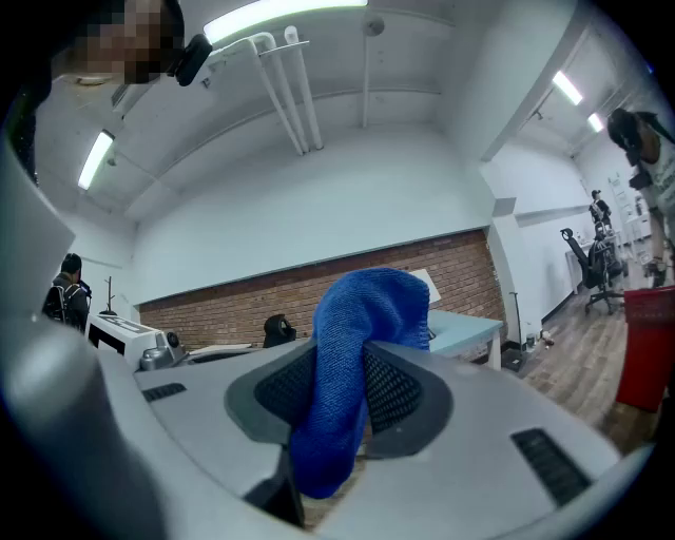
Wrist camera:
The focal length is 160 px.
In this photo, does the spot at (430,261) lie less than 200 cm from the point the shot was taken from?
yep
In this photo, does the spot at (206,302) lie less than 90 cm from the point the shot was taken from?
nope
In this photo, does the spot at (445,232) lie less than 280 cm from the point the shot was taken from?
yep
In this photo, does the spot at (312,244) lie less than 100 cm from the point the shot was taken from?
nope
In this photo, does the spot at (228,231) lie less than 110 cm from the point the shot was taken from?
nope
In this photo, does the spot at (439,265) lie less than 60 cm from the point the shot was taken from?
nope
